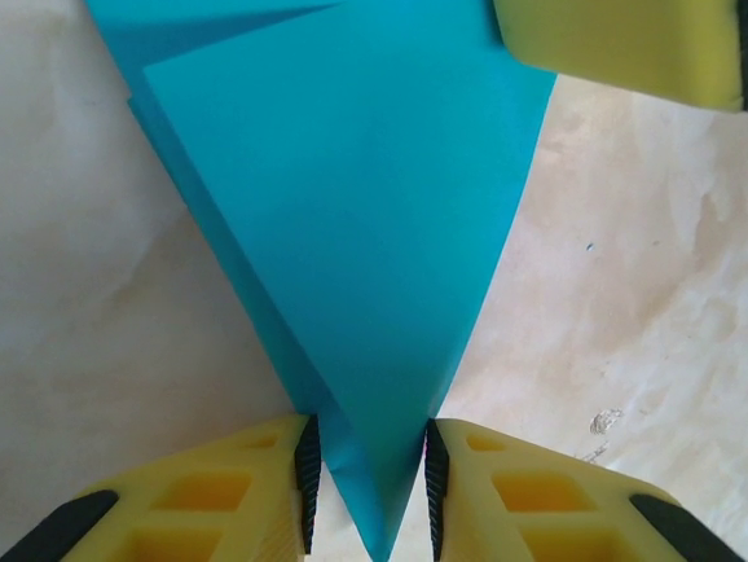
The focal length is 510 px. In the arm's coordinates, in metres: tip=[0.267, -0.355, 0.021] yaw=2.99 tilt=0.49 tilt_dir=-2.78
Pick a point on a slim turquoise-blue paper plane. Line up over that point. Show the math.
Slim turquoise-blue paper plane: at (333, 105)
Spot straight below the gripper: (373, 441)
Offset right in the picture: about -0.008 m
Offset up in the picture: about 0.058 m
Picture right, in the arm's axes = (cos(yaw), sin(yaw)) = (cos(2.99), sin(2.99)) = (-0.989, 0.151)
Picture up, in the arm's axes = (-sin(yaw), cos(yaw)) = (-0.151, -0.989)
Move = offset right * picture right + offset up * picture up = -0.008 * (-0.989, 0.151) + 0.058 * (-0.151, -0.989) = (-0.001, -0.059) m
Target = tip + move = (0.267, -0.355) + (-0.001, -0.059) = (0.266, -0.414) m
Distance to move = sqrt((-0.001)^2 + (-0.059)^2) = 0.059 m
Lined up before the move (within 0.02 m)? 0.059 >= 0.02, so no
